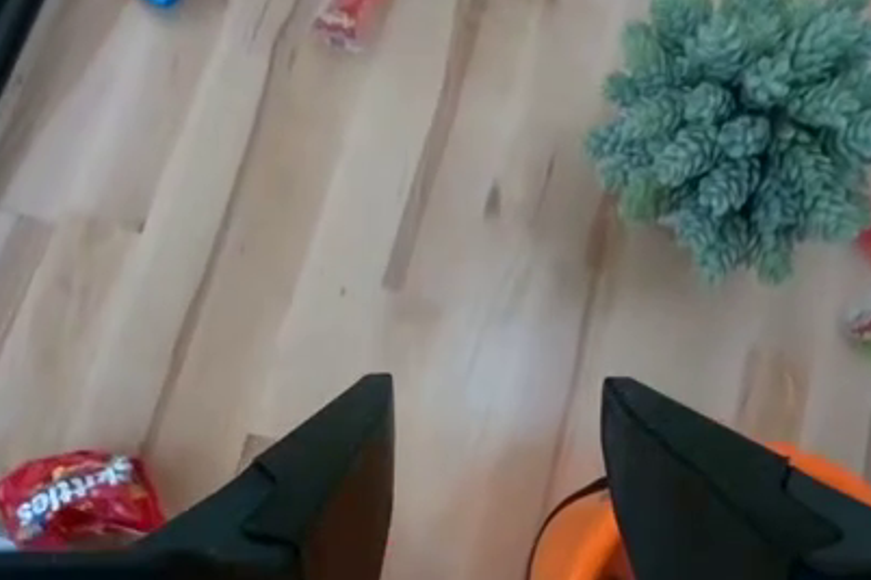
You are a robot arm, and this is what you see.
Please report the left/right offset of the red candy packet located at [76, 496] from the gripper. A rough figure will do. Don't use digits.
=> left by one hundred seventy-six millimetres
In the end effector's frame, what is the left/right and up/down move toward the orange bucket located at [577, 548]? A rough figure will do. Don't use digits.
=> right by forty-two millimetres, down by one hundred thirty millimetres
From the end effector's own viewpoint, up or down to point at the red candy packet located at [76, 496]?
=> down
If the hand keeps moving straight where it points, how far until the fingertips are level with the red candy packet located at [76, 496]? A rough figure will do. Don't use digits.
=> one hundred seventy millimetres
